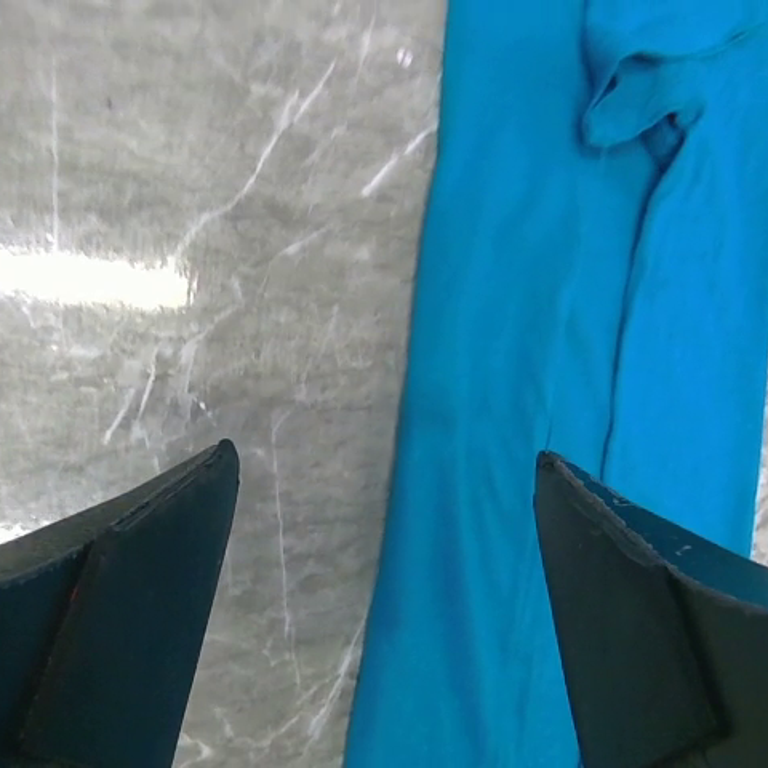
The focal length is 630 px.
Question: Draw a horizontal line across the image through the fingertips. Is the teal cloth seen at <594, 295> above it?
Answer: Yes.

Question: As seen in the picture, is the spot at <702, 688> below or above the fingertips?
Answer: Below.

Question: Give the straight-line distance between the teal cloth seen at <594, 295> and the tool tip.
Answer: 211 millimeters.

